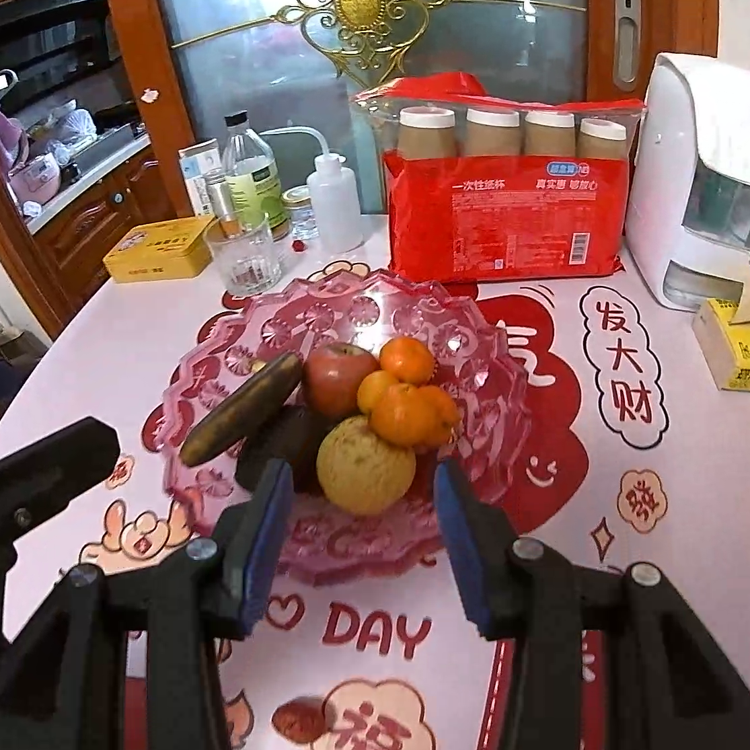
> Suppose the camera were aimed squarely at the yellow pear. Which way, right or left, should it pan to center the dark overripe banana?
Left.
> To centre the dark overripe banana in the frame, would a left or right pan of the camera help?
Left.
